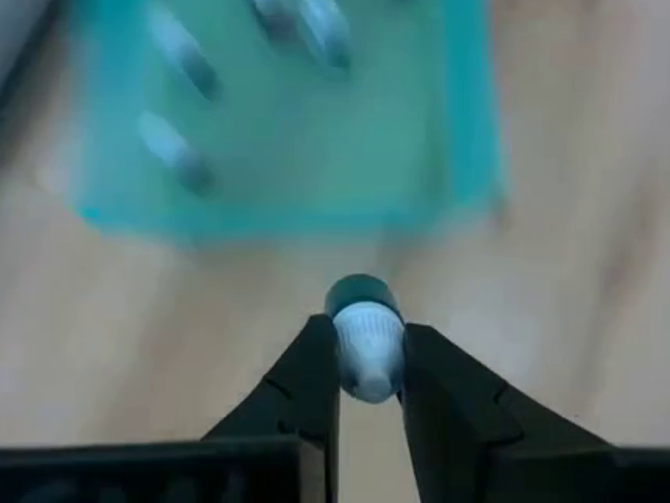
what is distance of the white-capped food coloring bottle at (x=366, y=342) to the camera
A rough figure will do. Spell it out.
ten centimetres

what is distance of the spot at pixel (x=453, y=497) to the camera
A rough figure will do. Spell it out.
seven centimetres

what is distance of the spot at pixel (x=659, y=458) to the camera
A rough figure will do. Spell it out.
four centimetres

